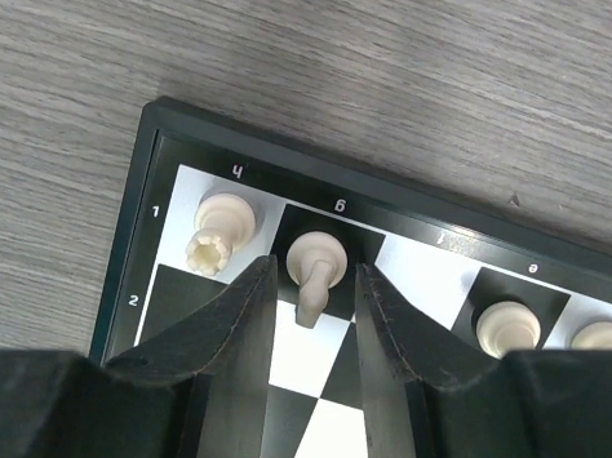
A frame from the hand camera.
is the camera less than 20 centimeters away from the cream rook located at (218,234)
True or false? true
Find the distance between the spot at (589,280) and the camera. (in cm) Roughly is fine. It's roughly 15 centimeters from the lens.
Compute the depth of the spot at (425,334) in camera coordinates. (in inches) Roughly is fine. Roughly 4 inches.
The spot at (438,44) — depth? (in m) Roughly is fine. Close to 0.15 meters.
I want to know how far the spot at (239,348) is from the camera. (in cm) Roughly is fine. 9 centimeters or so.
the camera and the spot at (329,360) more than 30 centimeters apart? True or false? false
